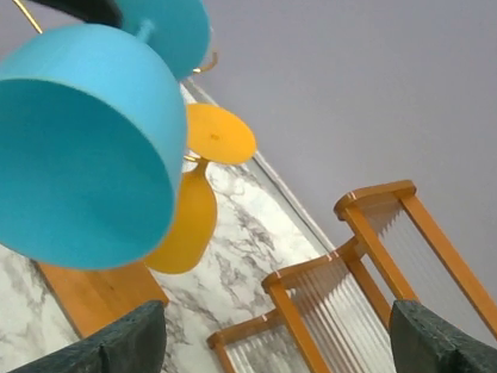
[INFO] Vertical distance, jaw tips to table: 0.484 metres
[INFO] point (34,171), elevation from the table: 0.454 metres
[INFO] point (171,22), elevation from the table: 0.447 metres
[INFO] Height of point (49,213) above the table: 0.445 metres
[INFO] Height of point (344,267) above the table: 0.155 metres
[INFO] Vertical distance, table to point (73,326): 0.000 metres
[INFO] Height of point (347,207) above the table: 0.296 metres
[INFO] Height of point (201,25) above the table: 0.451 metres
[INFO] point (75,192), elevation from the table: 0.449 metres
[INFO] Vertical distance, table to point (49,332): 0.000 metres
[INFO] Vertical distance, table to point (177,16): 0.451 metres
